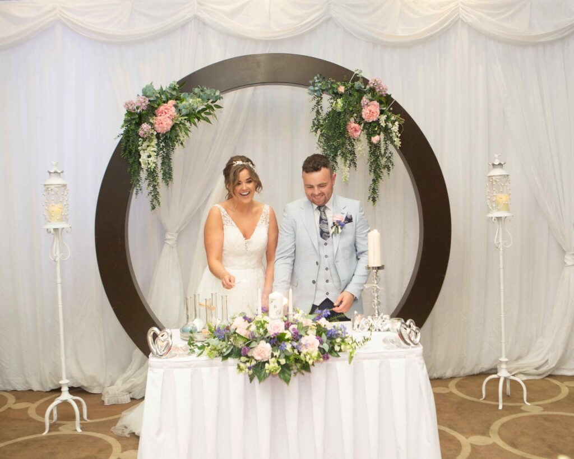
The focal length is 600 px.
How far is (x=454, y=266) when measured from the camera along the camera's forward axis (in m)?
4.65

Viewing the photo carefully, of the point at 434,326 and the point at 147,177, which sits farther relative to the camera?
the point at 434,326

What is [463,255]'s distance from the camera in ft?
15.3

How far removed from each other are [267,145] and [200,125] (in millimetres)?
529

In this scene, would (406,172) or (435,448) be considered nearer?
(435,448)

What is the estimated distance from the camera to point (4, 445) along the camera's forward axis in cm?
357

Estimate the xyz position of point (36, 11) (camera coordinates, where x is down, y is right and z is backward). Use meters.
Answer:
(-1.61, -1.84, -4.39)

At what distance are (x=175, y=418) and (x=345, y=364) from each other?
757 mm

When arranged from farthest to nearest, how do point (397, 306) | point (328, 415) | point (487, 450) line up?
1. point (397, 306)
2. point (487, 450)
3. point (328, 415)

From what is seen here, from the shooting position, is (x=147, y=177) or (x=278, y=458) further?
(x=147, y=177)

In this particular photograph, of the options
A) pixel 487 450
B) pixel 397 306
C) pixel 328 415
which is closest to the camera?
pixel 328 415

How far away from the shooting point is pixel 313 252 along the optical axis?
140 inches

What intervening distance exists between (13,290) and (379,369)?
10.5 feet

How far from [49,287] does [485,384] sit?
11.0ft

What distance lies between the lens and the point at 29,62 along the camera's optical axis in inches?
176

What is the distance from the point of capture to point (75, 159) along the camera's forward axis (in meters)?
4.47

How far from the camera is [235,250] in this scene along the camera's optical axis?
390cm

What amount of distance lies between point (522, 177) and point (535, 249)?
1.92ft

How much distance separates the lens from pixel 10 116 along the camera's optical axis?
4492 millimetres

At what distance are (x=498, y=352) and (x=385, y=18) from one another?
2.73 metres

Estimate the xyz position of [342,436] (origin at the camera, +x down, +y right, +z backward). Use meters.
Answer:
(0.89, 0.24, -2.57)

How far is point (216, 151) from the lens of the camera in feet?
14.5

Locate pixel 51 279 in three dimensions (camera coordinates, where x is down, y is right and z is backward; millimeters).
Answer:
(381, -1796, -4551)
